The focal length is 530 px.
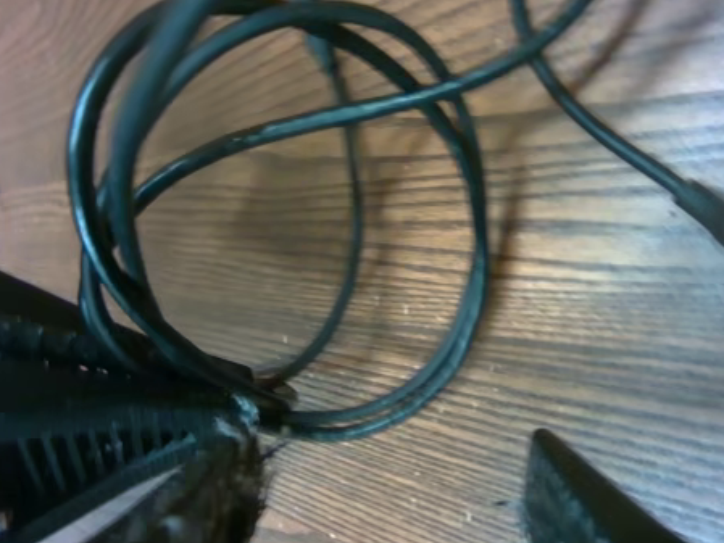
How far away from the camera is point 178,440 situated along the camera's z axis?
0.145m

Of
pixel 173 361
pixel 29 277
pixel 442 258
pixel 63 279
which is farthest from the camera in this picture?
pixel 29 277

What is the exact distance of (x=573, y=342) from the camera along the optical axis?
14.0 cm

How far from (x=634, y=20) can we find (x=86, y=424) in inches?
6.44

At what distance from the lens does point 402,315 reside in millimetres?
179

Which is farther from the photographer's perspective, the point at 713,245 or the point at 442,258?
the point at 442,258

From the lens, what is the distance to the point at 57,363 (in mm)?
140

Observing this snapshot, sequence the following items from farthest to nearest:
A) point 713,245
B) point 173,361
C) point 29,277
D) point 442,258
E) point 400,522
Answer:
1. point 29,277
2. point 400,522
3. point 442,258
4. point 173,361
5. point 713,245

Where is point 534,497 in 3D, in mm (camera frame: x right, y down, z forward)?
(29, 38, 86)

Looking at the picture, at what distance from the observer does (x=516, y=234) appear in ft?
0.486

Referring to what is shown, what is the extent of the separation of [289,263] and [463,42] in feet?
0.352

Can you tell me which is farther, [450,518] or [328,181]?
[328,181]

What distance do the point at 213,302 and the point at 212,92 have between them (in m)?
0.096

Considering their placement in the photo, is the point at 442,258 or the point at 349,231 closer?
the point at 442,258

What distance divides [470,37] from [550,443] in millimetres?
120

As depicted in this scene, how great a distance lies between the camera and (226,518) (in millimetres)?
75

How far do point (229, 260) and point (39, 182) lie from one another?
0.229 m

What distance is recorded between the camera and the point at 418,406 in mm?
176

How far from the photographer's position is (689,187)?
0.384 feet

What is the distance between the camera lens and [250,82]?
222 mm

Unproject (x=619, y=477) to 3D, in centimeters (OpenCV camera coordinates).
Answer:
(6.9, 5.5, 13.5)

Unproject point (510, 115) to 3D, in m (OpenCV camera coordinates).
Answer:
(0.043, -0.045, 0.146)

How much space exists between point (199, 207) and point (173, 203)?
0.92 inches
